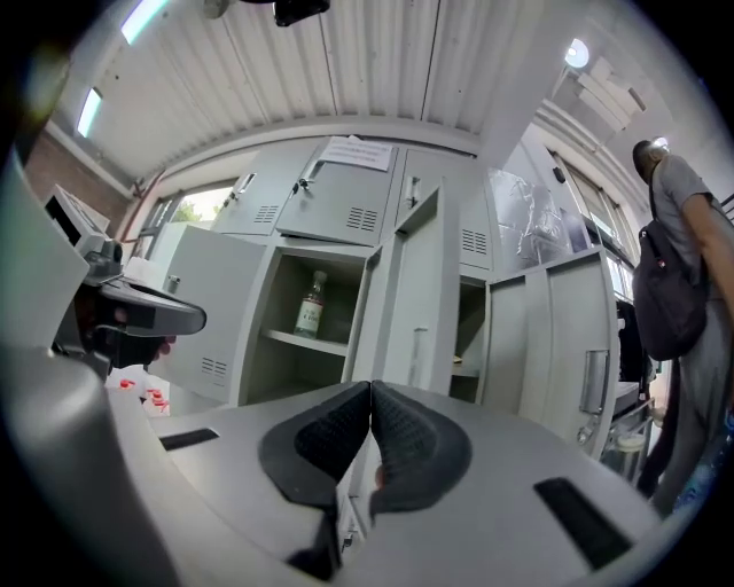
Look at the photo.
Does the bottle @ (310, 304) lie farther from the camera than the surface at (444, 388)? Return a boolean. True
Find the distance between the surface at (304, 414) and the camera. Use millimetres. 64mm from the camera.
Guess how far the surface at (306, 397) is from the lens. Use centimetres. It's 8.4cm away.
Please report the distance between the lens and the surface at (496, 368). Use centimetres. Depth: 30.3cm.
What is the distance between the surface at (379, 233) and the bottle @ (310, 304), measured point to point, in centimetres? About 27.2cm.
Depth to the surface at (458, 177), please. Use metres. 0.458m or so.
